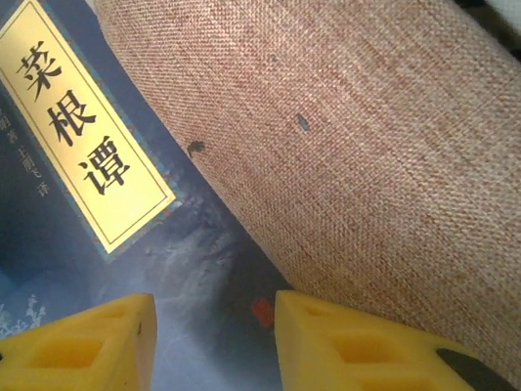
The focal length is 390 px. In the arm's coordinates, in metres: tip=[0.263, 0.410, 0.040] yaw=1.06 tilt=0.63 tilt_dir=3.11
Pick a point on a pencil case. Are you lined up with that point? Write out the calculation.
Pencil case: pixel (335, 108)
Where the gripper would land if lowered straight down: (235, 296)
Offset right in the image ≈ 0.029 m
Offset up in the image ≈ 0.044 m
Image right, in the arm's axes = (cos(yaw), sin(yaw)) = (cos(1.06), sin(1.06)) = (0.489, 0.872)
Image up, in the arm's axes = (-sin(yaw), cos(yaw)) = (-0.872, 0.489)
Move = offset right × image right + offset up × image up = 0.029 × (0.489, 0.872) + 0.044 × (-0.872, 0.489) = (-0.024, 0.047) m
Goal = tip + move = (0.263, 0.410) + (-0.024, 0.047) = (0.239, 0.457) m
Length of the move = √((-0.024)² + 0.047²) = 0.053 m
Lined up (within 0.02 m)? 0.053 ≥ 0.02, so no
